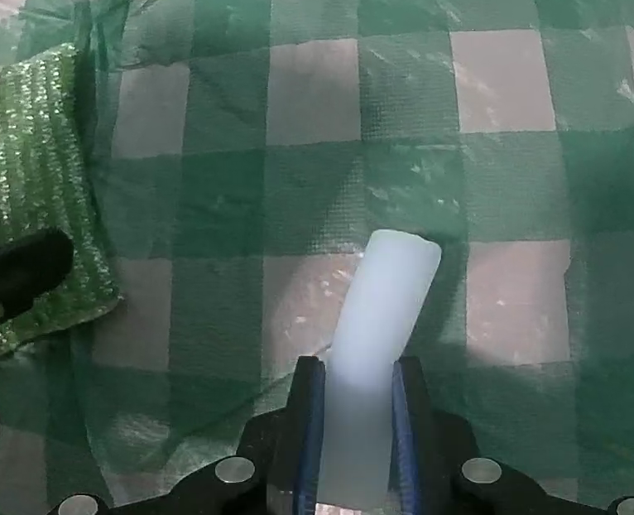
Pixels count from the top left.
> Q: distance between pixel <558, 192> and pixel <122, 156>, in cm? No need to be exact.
around 14 cm
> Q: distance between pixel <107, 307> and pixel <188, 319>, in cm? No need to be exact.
around 3 cm
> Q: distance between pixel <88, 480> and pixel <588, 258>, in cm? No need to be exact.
around 17 cm
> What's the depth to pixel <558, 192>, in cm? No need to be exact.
around 13 cm
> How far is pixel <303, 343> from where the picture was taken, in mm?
around 142 mm
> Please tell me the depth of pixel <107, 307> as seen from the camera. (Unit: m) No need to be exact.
around 0.15 m
